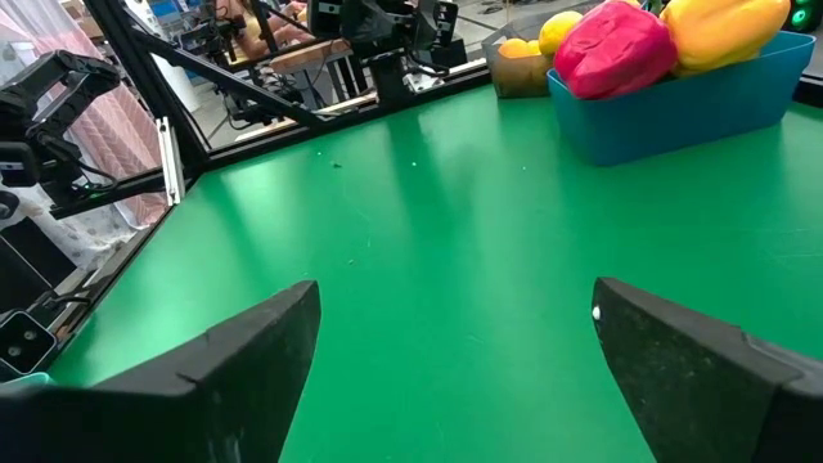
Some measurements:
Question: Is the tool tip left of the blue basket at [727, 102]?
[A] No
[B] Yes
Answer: B

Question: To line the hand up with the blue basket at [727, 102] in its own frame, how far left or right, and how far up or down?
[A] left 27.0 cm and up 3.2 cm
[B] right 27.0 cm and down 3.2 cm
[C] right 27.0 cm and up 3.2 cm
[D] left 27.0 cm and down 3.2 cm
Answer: C

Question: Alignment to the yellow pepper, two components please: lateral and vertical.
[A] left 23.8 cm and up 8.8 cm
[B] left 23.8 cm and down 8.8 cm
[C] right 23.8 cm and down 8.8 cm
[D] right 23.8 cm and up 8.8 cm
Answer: D

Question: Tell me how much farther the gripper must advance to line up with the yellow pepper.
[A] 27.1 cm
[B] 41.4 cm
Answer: A

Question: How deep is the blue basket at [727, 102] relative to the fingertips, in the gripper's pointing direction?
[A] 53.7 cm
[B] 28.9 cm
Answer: B

